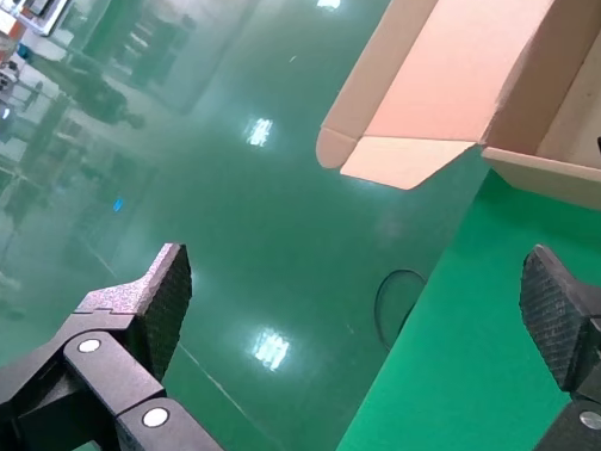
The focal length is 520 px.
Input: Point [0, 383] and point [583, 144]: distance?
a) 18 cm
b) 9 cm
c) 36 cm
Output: c
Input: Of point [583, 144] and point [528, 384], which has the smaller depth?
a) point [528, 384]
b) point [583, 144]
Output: a
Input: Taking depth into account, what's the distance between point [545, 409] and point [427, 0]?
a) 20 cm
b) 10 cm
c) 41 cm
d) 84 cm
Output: c
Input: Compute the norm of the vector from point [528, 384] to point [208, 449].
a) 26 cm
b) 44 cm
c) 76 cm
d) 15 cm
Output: a
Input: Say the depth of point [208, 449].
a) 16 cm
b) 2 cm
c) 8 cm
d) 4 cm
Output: c
